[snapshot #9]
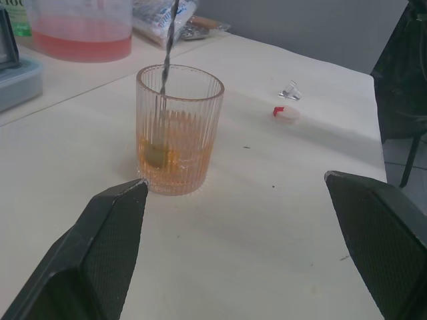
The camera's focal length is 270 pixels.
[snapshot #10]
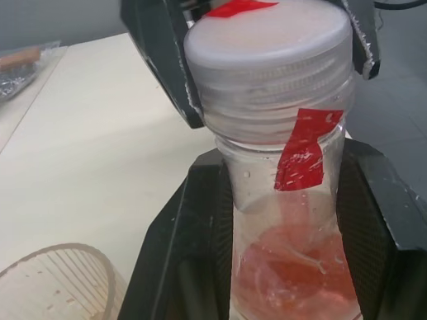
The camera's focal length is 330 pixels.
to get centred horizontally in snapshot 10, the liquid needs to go left.
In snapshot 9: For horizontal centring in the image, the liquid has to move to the right.
